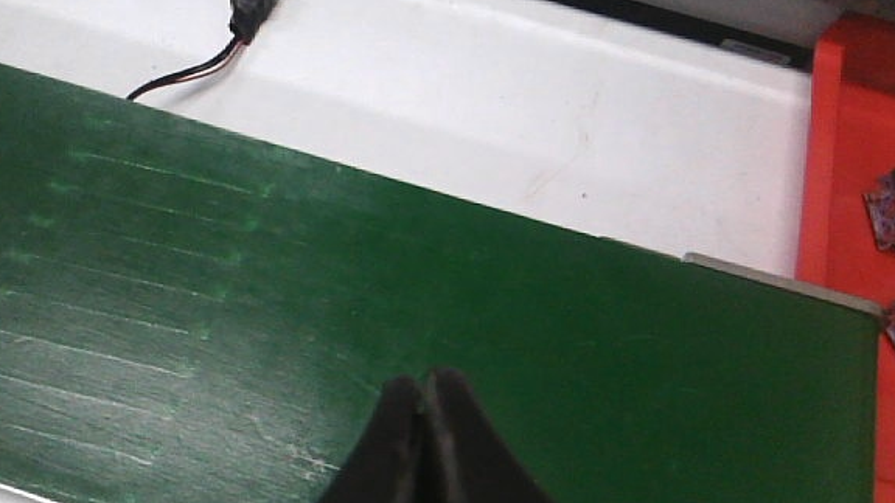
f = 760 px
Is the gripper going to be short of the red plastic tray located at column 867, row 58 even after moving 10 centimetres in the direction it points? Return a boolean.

true

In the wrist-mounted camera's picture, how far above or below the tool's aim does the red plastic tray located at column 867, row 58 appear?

up: 1.4 centimetres

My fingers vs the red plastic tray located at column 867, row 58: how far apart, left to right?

right: 23.1 centimetres

